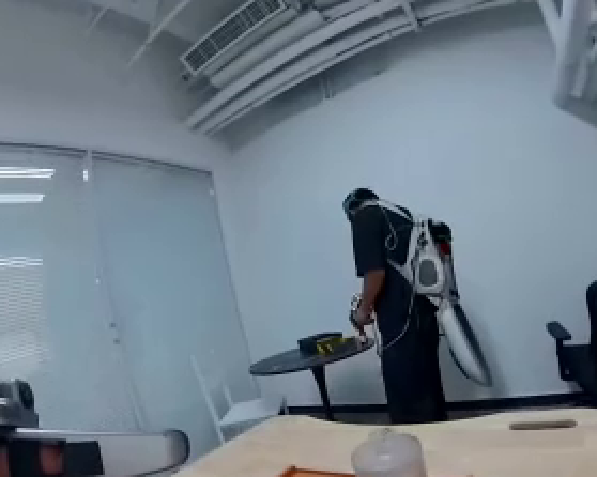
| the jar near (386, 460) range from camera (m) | 0.2 |
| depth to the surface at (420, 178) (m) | 2.1 |
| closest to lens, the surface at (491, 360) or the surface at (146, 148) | surface at (491, 360) |
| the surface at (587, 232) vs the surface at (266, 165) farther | surface at (266, 165) |
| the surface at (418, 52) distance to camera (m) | 2.2 |
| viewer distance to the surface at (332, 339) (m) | 1.9 |
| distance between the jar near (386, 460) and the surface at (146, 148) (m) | 2.8 |
